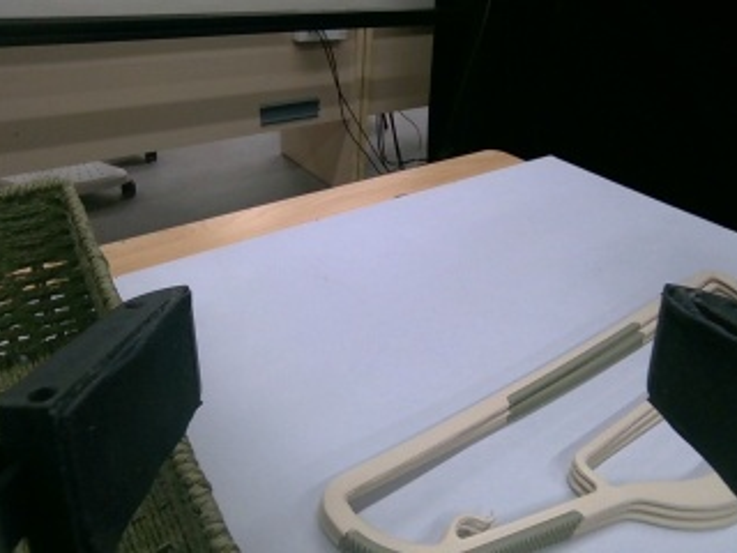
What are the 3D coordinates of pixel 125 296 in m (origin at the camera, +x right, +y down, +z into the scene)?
(-0.196, 0.016, 0.404)

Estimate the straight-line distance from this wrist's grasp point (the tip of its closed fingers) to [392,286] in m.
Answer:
0.324

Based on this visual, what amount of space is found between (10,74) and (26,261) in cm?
114.3

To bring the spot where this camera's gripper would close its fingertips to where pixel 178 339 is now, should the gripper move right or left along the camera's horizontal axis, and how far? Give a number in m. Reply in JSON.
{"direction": "left", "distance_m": 0.043}

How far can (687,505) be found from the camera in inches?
10.83

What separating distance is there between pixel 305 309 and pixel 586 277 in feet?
0.864

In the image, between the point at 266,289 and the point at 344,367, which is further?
the point at 266,289

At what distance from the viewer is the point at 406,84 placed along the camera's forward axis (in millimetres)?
1843

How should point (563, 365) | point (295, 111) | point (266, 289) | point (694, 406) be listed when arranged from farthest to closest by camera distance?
point (295, 111) → point (266, 289) → point (563, 365) → point (694, 406)

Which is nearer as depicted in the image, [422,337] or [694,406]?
[694,406]

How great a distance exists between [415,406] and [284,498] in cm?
10.2

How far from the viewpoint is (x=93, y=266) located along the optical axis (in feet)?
0.773

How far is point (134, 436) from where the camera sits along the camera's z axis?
0.072 metres

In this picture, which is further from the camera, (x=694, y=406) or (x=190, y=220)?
(x=190, y=220)

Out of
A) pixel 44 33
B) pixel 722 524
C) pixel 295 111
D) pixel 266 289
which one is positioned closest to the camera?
pixel 722 524

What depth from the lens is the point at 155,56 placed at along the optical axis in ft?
4.337

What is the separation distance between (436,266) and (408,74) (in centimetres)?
155.2

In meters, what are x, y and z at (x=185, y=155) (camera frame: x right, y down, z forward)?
(-0.803, -0.531, 2.194)

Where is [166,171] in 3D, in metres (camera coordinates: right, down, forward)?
(-0.826, -0.429, 2.049)

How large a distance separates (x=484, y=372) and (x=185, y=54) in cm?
134.9

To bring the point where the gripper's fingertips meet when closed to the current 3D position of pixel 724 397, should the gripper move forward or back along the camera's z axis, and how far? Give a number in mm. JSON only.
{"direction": "back", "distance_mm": 39}

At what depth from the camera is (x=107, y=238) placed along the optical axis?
1603 mm

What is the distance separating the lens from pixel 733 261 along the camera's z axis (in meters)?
0.502

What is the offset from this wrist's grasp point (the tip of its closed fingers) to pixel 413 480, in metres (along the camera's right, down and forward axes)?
(0.015, 0.108, 0.169)

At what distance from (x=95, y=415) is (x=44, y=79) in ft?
4.745

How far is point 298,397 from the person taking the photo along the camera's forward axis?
329mm

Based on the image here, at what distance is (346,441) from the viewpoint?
0.990ft
